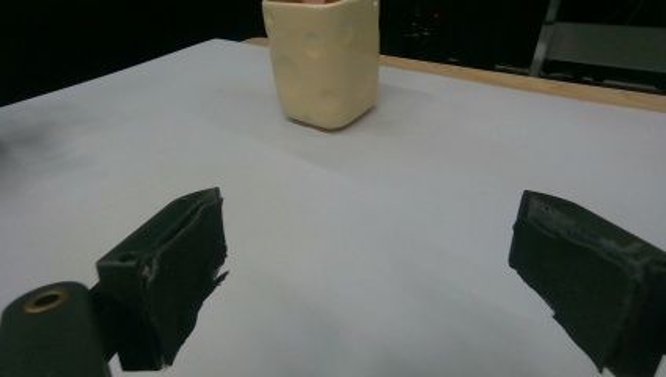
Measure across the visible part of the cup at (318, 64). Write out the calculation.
True size ~ 9.8 cm
Opposite edges: (272, 64), (377, 64)
Size in the image = 377 - 272 = 105 px
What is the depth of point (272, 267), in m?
0.20
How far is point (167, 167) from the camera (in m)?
0.30
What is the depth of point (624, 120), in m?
0.30
